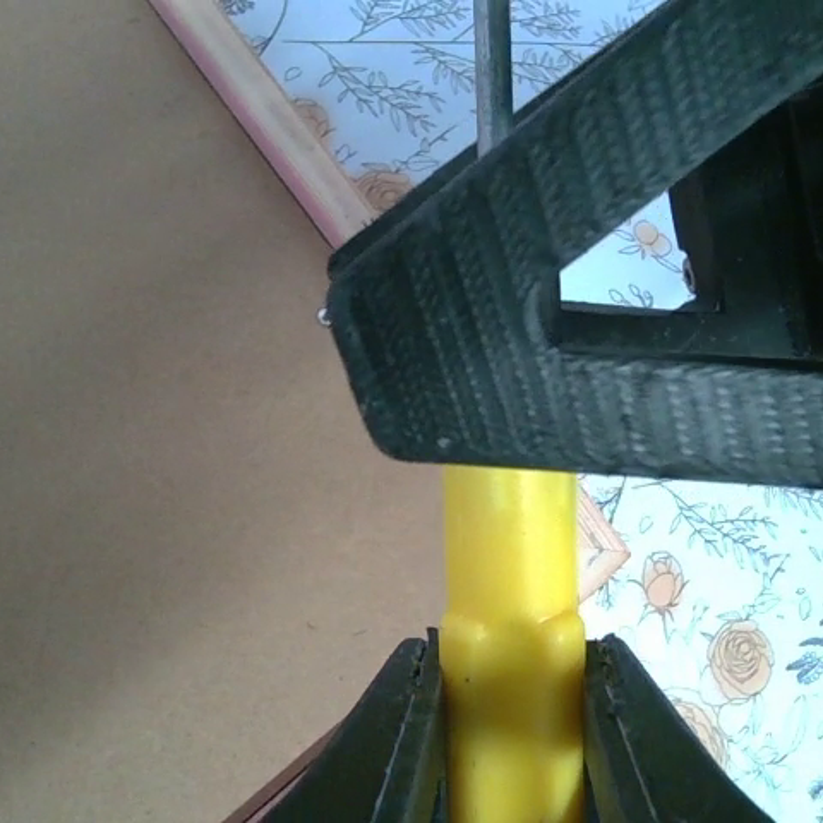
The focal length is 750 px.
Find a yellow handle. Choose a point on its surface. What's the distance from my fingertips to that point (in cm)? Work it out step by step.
Where the fingertips would meet: at (511, 678), depth ~ 9.5 cm
Yellow handle: at (511, 635), depth ~ 8.0 cm
Ahead = object depth - fingertip depth = 8.0 - 9.5 = -1.5 cm
Right of the fingertips ~ 0.0 cm
Down from the fingertips ~ -1.0 cm
Total distance = sqrt(ahead**2 + right**2 + down**2) = sqrt((-1.5)**2 + 0.0**2 + (-1.0)**2) = 1.8 cm
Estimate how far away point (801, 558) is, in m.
0.278
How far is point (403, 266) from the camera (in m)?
0.063
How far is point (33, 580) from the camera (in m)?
0.191
